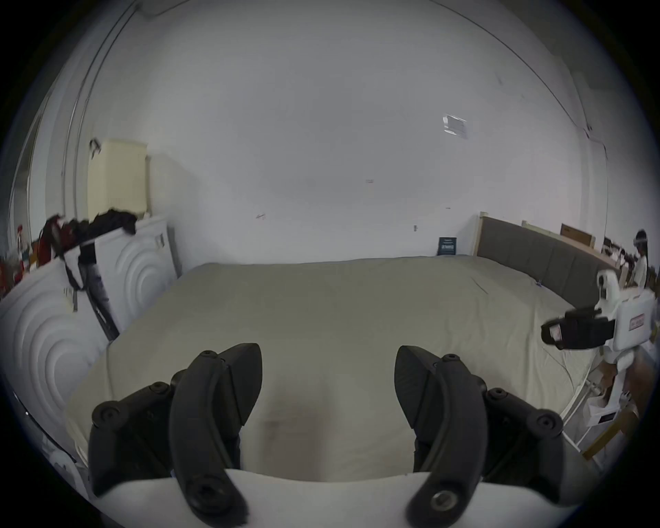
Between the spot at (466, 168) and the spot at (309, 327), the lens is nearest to the spot at (309, 327).
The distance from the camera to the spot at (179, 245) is 103.5 cm.
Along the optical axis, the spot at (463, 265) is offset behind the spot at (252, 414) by 74.4 cm.
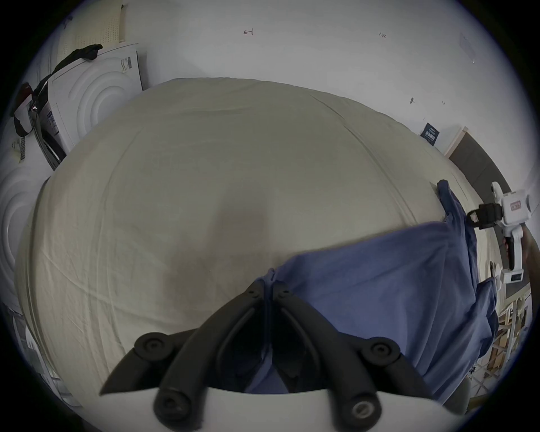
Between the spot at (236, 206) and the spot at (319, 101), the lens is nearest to the spot at (236, 206).
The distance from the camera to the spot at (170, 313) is 9.4 cm.
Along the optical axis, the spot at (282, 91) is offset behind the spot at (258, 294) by 34.5 cm.
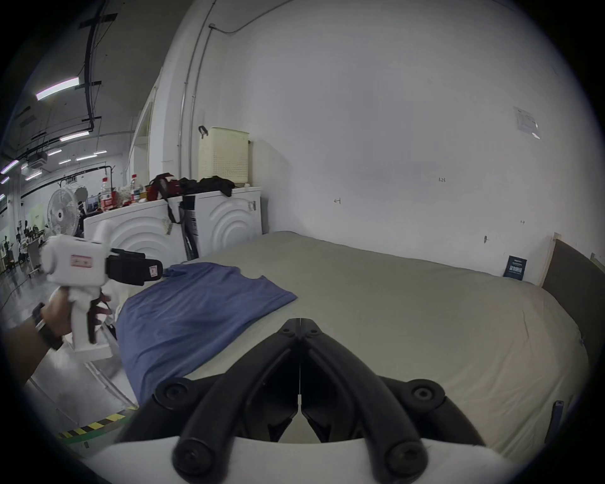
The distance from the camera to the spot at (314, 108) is 103.8 cm.
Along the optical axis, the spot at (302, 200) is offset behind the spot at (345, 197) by 18.2 cm.
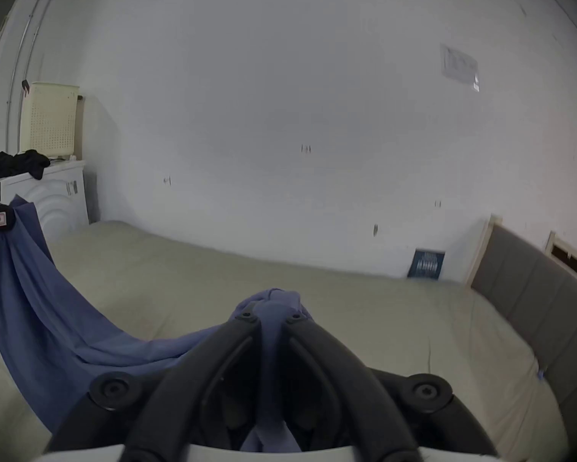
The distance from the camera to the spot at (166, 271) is 69.4 cm.
